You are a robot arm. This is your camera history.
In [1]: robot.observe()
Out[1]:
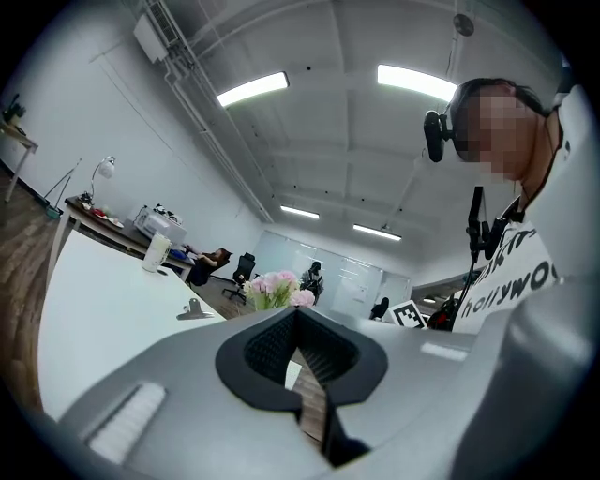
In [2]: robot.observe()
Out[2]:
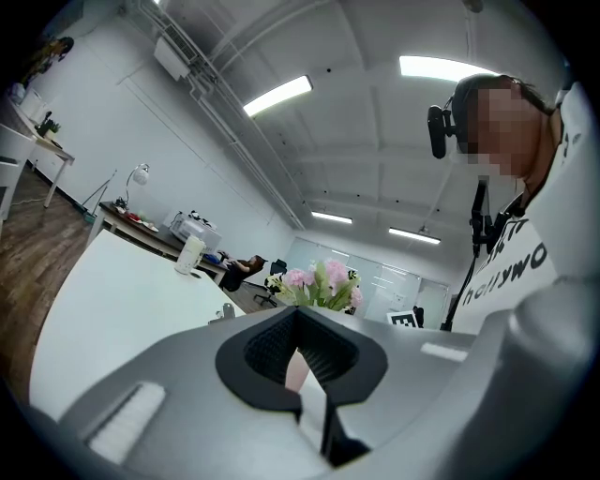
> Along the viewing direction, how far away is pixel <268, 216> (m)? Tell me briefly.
Pixel <268, 216> is at a depth of 4.38 metres.
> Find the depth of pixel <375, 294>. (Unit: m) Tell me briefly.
Pixel <375, 294> lies at roughly 3.53 metres from the camera.
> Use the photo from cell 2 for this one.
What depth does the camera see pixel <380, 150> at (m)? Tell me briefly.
Pixel <380, 150> lies at roughly 2.31 metres from the camera.
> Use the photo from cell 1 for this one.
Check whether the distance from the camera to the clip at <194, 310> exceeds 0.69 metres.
No.
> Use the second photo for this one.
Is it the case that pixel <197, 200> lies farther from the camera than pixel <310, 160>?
No.
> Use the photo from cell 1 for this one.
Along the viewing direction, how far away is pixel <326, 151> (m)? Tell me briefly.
The depth at pixel <326, 151> is 2.74 metres.
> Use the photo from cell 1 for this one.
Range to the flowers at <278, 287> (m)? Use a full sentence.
The camera sees the flowers at <278, 287> at a depth of 0.33 metres.
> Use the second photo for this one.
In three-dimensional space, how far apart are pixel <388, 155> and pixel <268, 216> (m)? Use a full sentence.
The direct distance between pixel <388, 155> and pixel <268, 216> works out to 3.55 metres.
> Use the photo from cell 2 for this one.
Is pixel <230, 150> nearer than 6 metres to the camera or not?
Yes.
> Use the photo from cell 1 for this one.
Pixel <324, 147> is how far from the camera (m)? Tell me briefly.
The range from the camera to pixel <324, 147> is 2.77 metres.
